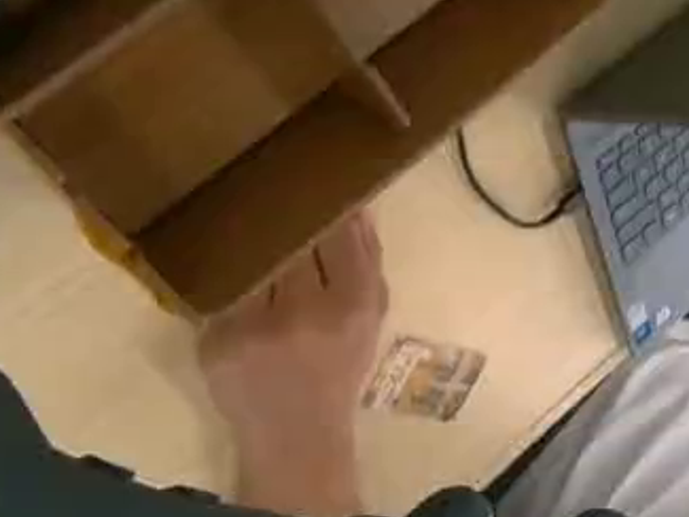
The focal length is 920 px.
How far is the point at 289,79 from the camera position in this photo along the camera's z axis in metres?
0.367

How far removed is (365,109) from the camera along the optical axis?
1.170 feet

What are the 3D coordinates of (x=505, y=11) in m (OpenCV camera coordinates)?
(0.063, -0.096, 0.361)

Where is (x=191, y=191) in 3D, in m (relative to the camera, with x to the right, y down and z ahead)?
(-0.054, -0.024, 0.367)

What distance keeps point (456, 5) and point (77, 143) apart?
0.151 metres

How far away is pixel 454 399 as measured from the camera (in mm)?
620

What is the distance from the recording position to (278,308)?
16.81 inches

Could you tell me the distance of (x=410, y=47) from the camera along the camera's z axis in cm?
37.2

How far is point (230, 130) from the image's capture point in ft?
1.199

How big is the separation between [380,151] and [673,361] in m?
0.644

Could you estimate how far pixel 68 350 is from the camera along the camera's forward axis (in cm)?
46.9

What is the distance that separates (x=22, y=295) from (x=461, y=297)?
0.794 feet

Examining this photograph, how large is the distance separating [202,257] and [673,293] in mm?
465

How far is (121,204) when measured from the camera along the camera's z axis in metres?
0.358

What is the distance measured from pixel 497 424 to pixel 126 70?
412mm

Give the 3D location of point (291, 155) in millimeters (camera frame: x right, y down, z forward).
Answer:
(-17, -37, 356)

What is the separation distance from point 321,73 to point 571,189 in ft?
0.798

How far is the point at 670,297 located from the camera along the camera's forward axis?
693 millimetres
